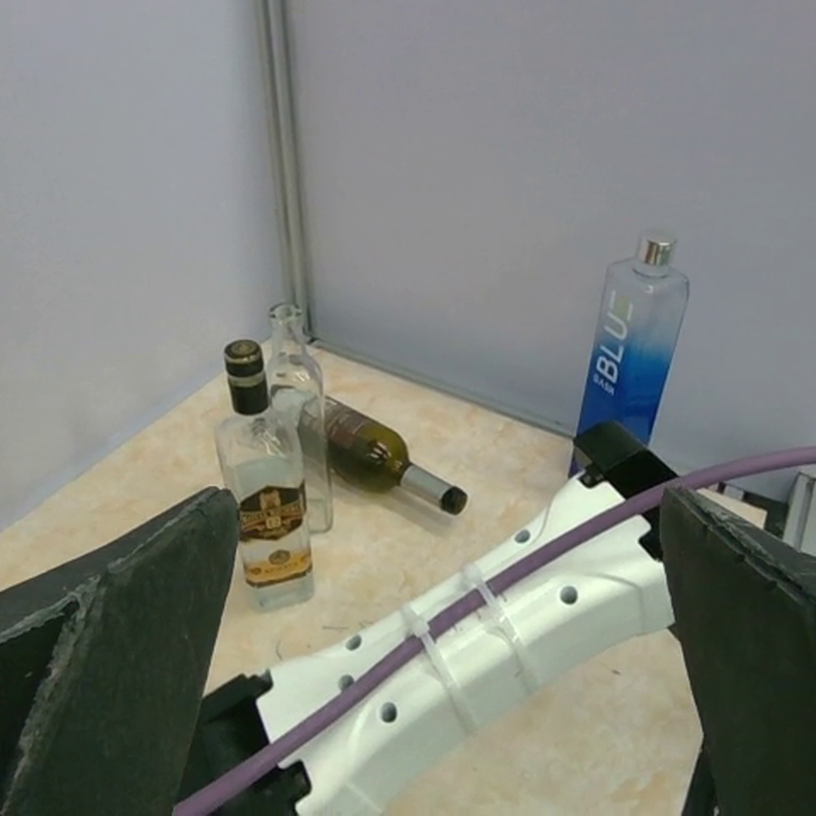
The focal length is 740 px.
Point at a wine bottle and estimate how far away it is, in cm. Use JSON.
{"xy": [371, 463], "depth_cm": 79.8}
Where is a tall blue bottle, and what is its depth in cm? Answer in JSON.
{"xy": [646, 288], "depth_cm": 67.4}
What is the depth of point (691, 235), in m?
0.78
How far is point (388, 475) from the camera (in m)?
0.80
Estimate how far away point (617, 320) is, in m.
0.71
